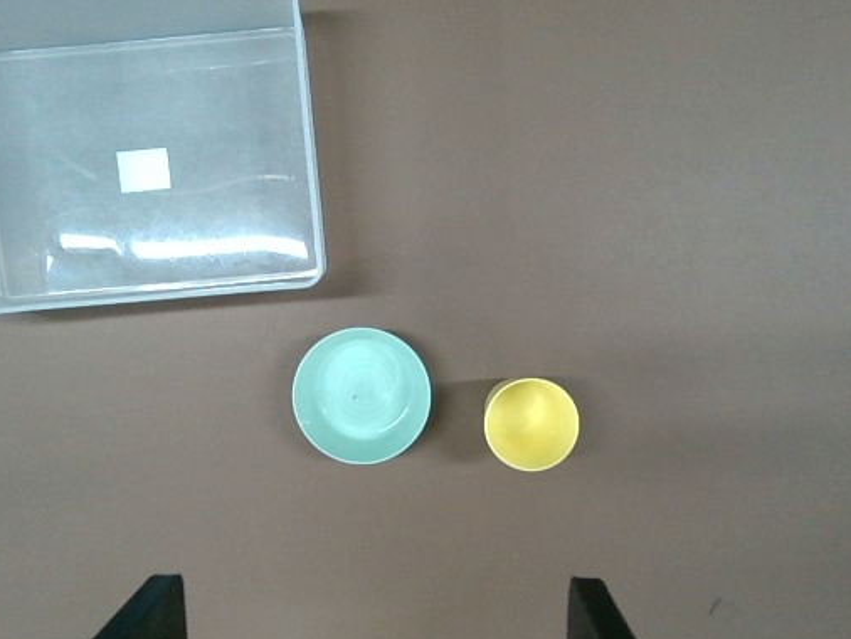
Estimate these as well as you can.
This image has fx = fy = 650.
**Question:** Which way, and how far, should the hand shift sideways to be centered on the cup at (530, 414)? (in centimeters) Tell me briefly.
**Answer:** About 11.0cm to the right, I think.

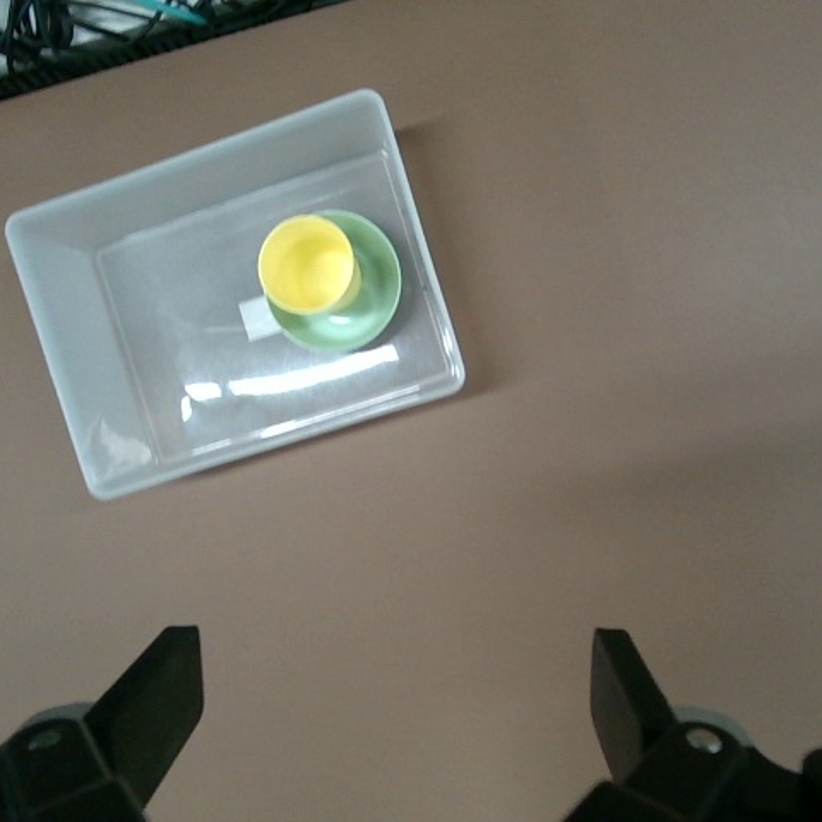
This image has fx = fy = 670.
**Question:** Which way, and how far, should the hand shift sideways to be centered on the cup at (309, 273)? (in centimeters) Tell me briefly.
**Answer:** About 9.0cm to the left, I think.

